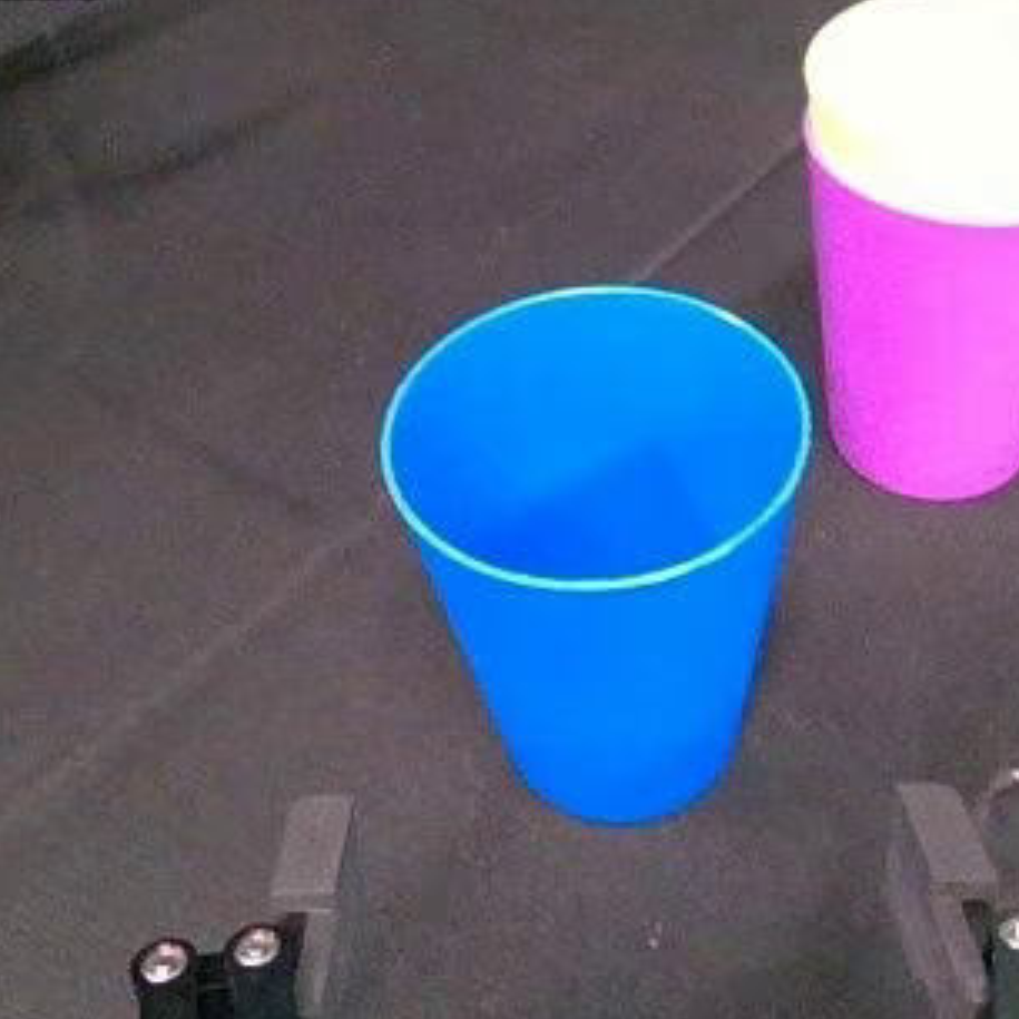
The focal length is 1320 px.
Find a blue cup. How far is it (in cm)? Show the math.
Location: (603, 539)
Edge pixels: (531, 295), (734, 749)
Size in pixels = √((734 - 531)² + (749 - 295)²) = 497 px
Actual size ≈ 8.8 cm
Distance from the camera = focal length × actual size / size in pixels = 1320 × 8.8 / 497 = 23.4 cm
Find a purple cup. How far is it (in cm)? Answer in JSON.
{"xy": [963, 339], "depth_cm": 24.4}
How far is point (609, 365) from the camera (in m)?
0.228
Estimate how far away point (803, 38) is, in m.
0.432
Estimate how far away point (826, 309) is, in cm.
26.7
